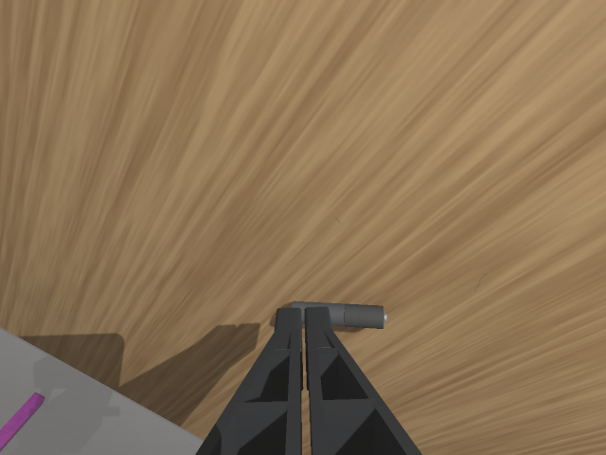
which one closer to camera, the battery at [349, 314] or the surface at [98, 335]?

the battery at [349, 314]

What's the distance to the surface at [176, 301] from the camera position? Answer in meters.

approximately 0.187 meters

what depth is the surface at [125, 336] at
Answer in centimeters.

approximately 21.9 centimeters

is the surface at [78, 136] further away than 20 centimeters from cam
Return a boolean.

false

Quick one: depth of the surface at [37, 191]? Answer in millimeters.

approximately 164 millimeters

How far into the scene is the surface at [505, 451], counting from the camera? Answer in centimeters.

approximately 19.9 centimeters

